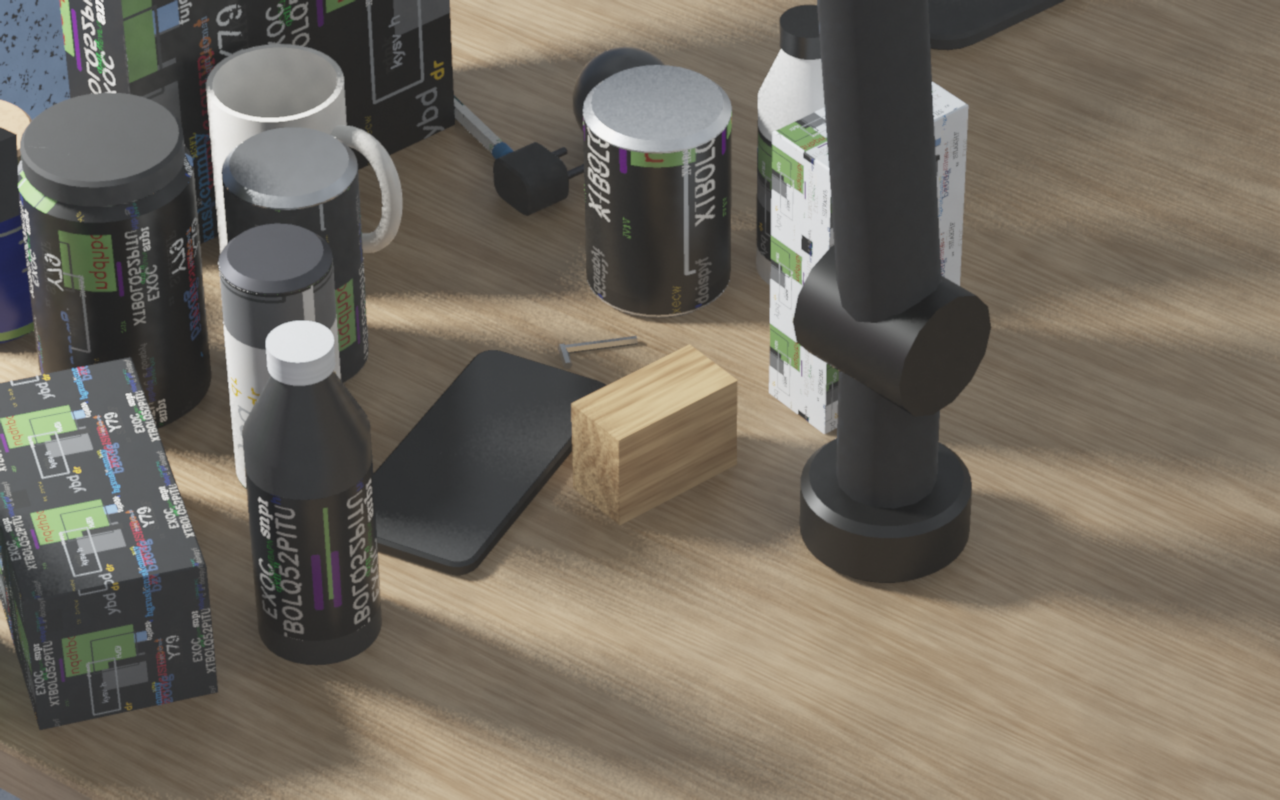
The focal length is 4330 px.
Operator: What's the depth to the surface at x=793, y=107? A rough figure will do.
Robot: ~215 cm.
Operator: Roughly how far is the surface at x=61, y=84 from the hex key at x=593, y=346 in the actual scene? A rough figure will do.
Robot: ~68 cm.
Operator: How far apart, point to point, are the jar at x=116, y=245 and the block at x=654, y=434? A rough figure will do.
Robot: ~27 cm.
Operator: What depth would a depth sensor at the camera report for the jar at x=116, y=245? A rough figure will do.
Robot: ~205 cm.
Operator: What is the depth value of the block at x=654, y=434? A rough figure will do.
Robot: ~205 cm.
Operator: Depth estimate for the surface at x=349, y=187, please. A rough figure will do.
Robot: ~209 cm.
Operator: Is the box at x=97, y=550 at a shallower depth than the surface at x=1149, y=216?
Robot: Yes.
